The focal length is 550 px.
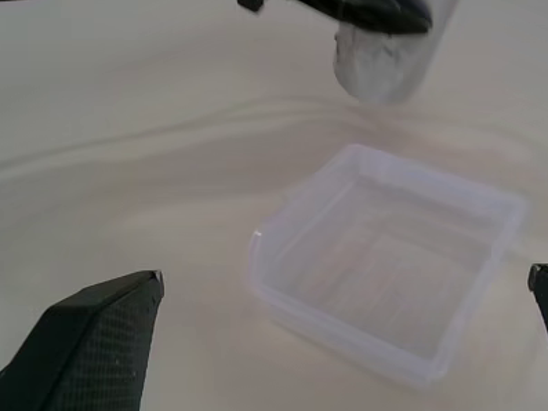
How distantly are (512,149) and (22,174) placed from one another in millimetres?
335

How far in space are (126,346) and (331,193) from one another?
26.5 centimetres

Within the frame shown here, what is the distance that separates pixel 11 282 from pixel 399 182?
0.230 meters

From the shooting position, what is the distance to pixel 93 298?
8.1cm

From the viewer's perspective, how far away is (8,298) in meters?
0.281

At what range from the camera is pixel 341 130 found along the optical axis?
39.5 centimetres

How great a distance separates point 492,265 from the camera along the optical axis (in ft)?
0.941

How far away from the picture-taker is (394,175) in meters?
0.348

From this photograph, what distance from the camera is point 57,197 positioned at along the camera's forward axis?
0.346 meters

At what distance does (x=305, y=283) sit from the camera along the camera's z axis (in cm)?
28.0

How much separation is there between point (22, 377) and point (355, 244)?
9.87 inches

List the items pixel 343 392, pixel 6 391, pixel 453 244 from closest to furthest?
pixel 6 391 → pixel 343 392 → pixel 453 244

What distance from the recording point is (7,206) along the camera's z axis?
0.342m

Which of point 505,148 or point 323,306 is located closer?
point 323,306

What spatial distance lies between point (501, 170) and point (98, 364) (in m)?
0.337

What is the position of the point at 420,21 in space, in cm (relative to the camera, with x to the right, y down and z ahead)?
(6.6, -8.4, 24.7)

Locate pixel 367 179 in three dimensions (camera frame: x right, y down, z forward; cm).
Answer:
(6.0, -1.7, 34.9)

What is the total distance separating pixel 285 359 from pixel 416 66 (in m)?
0.167

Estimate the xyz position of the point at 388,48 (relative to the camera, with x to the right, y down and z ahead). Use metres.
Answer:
(0.057, -0.078, 0.272)

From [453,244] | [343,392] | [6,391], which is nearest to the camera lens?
[6,391]

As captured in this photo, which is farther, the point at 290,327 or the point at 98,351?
the point at 290,327

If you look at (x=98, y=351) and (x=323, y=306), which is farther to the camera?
(x=323, y=306)

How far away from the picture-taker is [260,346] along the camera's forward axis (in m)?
0.247
